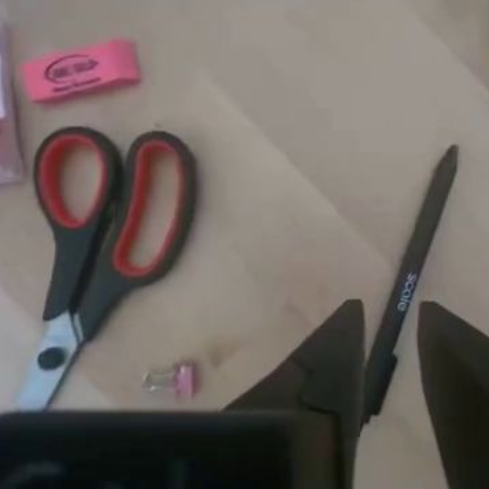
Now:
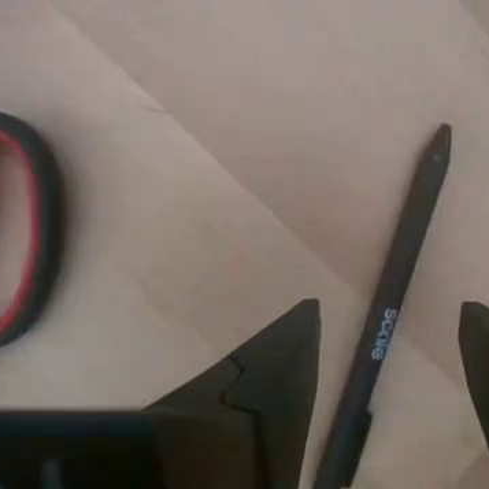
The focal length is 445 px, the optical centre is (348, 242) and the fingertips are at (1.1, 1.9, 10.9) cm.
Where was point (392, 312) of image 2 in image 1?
[413, 275]
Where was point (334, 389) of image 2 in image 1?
[370, 333]
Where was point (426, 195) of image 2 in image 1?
[440, 194]
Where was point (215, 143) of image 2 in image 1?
[297, 157]
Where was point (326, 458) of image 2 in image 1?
[362, 386]
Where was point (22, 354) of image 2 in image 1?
[156, 294]
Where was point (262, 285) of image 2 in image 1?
[321, 254]
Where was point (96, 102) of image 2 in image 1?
[222, 129]
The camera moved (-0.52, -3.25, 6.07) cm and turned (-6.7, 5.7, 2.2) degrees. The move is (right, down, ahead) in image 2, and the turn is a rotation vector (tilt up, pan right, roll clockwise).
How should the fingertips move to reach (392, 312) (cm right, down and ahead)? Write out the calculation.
Same point in image 1: (413, 275)
Lens distortion: small
Corrected for the turn = (413, 275) rotated by (6.7, -5.7, -2.2) degrees = (368, 221)
Parallax in y = 221 - 312 = -91 px
Pixels from centre = 221 - 242 = -21 px
Depth = (focal length * move down - pixels from centre * move ahead) / parallax = (445 * (-3.25) - (-21) * 6.07) / (-91) = (-1446.25 - (-127.47)) / (-91) = -1318.78 / (-91) = 14.5 cm
Right of the camera = (x - centre x) * depth / focal length = (392 - 348) * 14.5 / 445 = 1.4 cm
Down from the camera = (y - centre y) * depth / focal length = (312 - 242) * 14.5 / 445 = 2.3 cm
Offset = (right, down, depth) - fingertips = (1.4, 2.3, 14.5) - (1.1, 1.9, 10.9) = (0.3, 0.4, 3.6) cm
Between the fingers? no
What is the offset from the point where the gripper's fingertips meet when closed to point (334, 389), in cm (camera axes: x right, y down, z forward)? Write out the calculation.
Same point in image 1: (370, 333)
Lens distortion: small
Corrected for the turn = (370, 333) rotated by (6.7, -5.7, -2.2) degrees = (328, 280)
Parallax in y = 280 - 389 = -109 px
Pixels from centre = 280 - 242 = 38 px
Depth = (focal length * move down - pixels from centre * move ahead) / parallax = (445 * (-3.25) - 38 * 6.07) / (-109) = (-1446.25 - 230.66) / (-109) = -1676.91 / (-109) = 15.4 cm
Right of the camera = (x - centre x) * depth / focal length = (334 - 348) * 15.4 / 445 = -0.5 cm
Down from the camera = (y - centre y) * depth / focal length = (389 - 242) * 15.4 / 445 = 5.1 cm
Offset = (right, down, depth) - fingertips = (-0.5, 5.1, 15.4) - (1.1, 1.9, 10.9) = (-1.6, 3.2, 4.5) cm
Between the fingers? no
